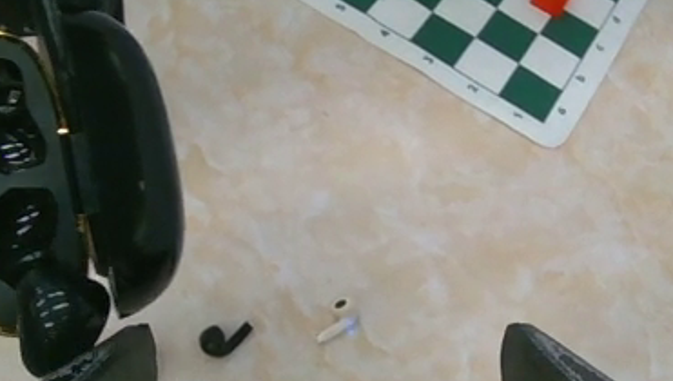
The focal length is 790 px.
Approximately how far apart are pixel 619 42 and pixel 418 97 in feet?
0.587

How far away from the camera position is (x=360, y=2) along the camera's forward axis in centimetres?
57.9

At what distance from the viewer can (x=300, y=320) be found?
448mm

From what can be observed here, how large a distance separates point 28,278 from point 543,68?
50.2 centimetres

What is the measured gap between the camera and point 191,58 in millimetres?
529

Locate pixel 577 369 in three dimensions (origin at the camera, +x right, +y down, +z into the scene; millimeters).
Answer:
(36, 27, 116)

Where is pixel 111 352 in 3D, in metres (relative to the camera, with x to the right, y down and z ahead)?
(-0.036, 0.026, 0.124)

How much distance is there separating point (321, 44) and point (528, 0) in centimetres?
17.4

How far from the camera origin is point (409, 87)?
54.8 cm

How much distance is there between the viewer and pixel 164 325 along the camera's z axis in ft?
1.420

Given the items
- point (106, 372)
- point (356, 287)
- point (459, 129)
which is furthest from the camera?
point (459, 129)

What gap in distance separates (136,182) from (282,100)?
401 mm

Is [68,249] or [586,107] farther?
[586,107]

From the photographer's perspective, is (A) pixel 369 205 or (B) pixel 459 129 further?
(B) pixel 459 129

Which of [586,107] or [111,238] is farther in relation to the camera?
[586,107]

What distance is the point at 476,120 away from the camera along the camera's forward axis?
54.4 centimetres

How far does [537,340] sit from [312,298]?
32.9 centimetres

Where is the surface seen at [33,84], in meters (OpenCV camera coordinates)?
(-0.052, -0.018, 0.137)

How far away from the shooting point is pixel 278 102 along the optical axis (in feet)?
1.715

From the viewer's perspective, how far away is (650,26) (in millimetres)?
622

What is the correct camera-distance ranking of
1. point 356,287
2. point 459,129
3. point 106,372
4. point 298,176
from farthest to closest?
point 459,129, point 298,176, point 356,287, point 106,372

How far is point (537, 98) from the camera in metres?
0.563

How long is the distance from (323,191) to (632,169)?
8.70 inches
